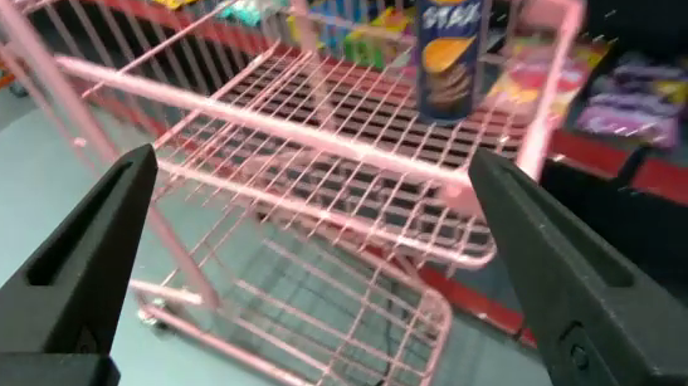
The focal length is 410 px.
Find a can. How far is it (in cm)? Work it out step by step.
Position in the image: (450, 33)
Edges: (418, 35), (481, 35)
Span in pixels = 481 - 418 = 63 px
Real span ≈ 5.8 cm
Depth = focal length × real span / span in pixels = 410 × 5.8 / 63 = 37.7 cm
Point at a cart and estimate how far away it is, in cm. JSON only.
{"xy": [298, 135], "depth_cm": 28.1}
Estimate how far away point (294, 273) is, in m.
0.979
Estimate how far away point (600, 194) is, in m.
0.616
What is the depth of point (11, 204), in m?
1.303
